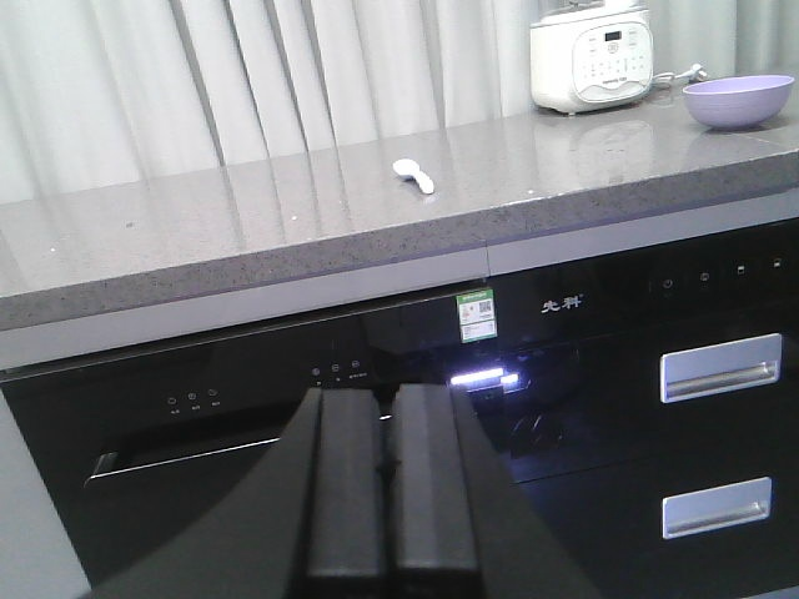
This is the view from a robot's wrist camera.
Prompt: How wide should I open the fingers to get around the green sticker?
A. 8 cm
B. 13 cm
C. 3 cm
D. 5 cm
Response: D

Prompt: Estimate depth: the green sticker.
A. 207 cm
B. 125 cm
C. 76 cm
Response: C

